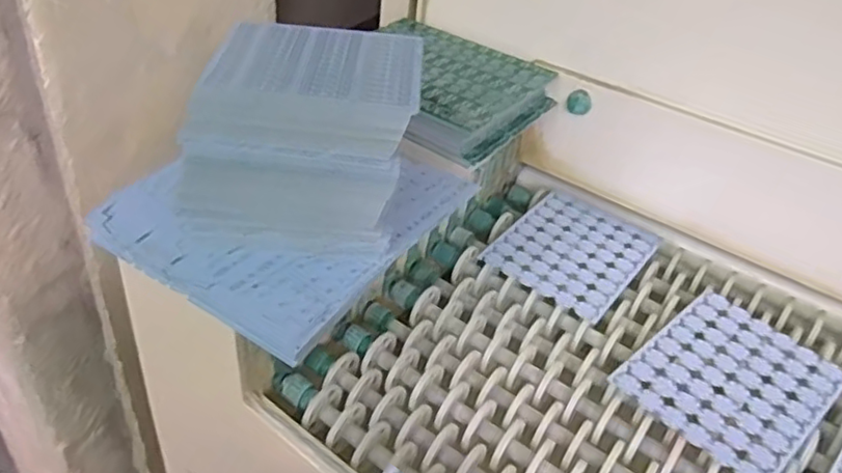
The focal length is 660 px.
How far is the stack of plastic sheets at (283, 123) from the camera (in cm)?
45.7
